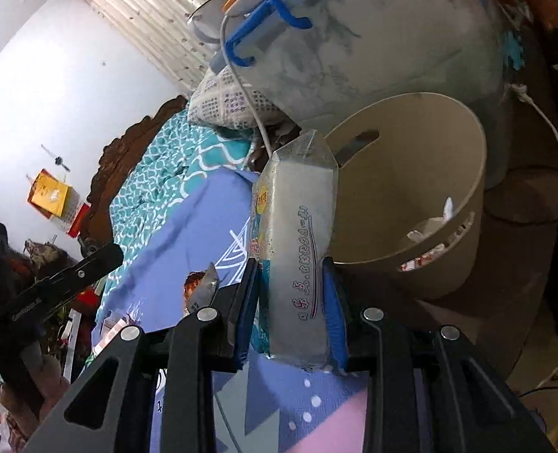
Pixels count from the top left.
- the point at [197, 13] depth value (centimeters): 30
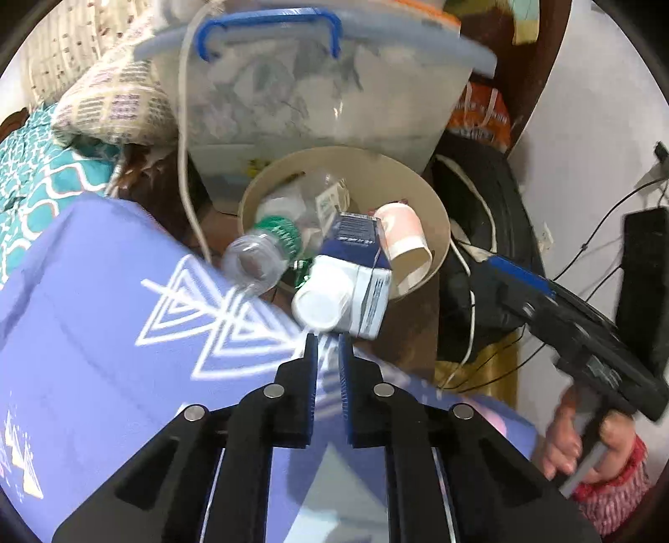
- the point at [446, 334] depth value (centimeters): 57
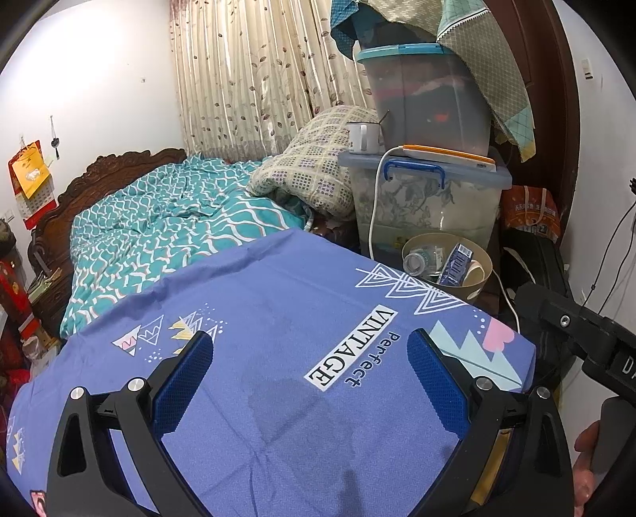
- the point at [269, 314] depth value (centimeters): 41
